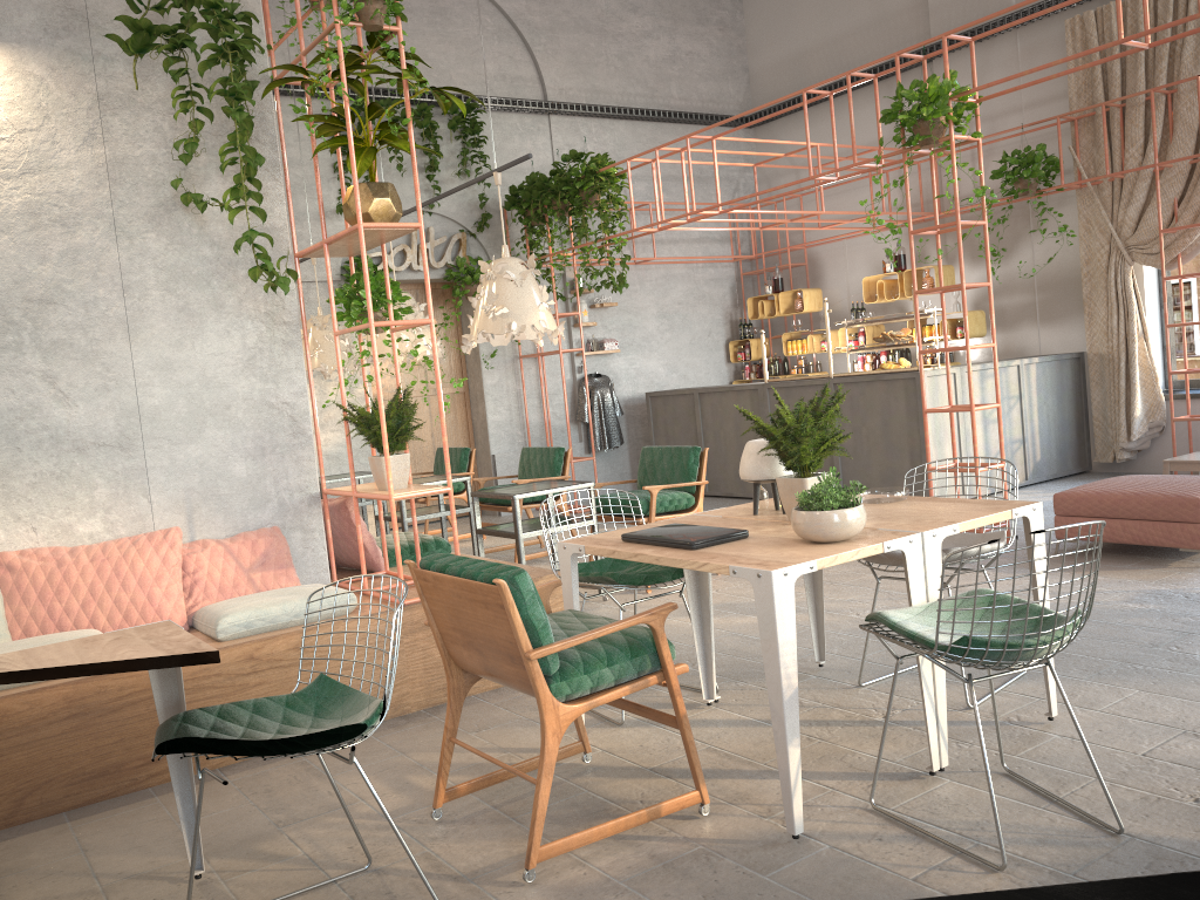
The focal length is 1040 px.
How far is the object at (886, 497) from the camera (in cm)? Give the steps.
Edges: (862, 497), (905, 495)
True size ≈ 17.8 cm
Size in the image = √((905 − 862)² + (497 − 495)²) = 43 px
Distance = focal length × true size / size in the image = 1040 × 17.8 / 43 = 430.5 cm
